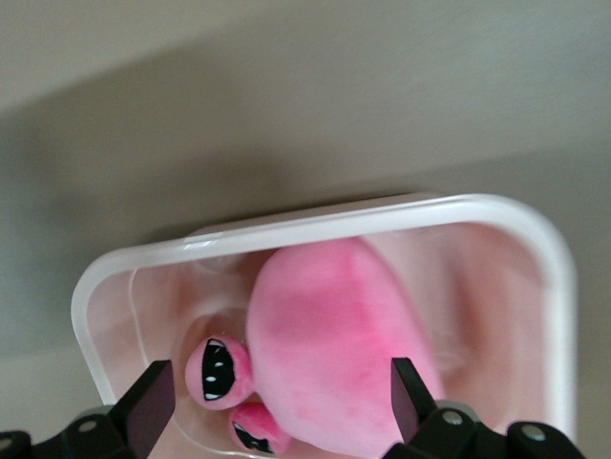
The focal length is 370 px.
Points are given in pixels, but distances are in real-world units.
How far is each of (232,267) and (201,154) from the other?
0.118 metres

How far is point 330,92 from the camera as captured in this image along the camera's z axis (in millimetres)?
326

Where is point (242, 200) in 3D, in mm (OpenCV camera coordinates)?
(-65, -31, 367)

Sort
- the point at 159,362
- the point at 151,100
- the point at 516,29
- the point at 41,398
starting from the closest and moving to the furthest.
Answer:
the point at 159,362
the point at 516,29
the point at 151,100
the point at 41,398

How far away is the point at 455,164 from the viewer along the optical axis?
0.330 metres

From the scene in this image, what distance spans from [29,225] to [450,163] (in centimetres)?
45.1

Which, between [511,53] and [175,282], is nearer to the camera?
[511,53]

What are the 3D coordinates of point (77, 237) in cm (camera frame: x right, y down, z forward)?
(-25.5, 0.7, 40.7)

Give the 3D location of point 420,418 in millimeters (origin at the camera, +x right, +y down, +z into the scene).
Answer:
(35, 57, 113)

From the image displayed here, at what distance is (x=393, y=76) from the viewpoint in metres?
0.316

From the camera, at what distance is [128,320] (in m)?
0.304

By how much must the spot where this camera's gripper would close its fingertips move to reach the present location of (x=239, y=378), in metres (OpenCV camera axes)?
(-0.047, 0.065, 0.149)

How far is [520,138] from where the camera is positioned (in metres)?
0.316

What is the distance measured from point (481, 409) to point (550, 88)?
0.931 ft

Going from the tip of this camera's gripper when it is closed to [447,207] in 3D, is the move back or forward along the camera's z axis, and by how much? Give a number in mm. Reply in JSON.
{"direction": "forward", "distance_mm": 34}

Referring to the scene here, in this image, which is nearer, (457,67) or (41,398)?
(457,67)

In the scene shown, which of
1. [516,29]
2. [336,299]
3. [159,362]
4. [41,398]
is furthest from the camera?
[41,398]

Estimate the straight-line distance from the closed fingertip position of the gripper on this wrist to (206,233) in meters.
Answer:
0.108

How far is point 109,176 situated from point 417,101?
0.311m

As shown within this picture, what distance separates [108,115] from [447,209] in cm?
33.1

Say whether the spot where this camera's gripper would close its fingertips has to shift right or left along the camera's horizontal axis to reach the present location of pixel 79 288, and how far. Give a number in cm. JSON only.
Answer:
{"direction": "left", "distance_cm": 14.8}

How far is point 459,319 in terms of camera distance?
36.1 centimetres

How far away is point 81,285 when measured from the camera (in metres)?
0.255

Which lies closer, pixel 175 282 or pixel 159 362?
pixel 159 362

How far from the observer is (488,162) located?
32.5 cm

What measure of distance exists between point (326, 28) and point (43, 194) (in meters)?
0.341

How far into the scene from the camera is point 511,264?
0.833 feet
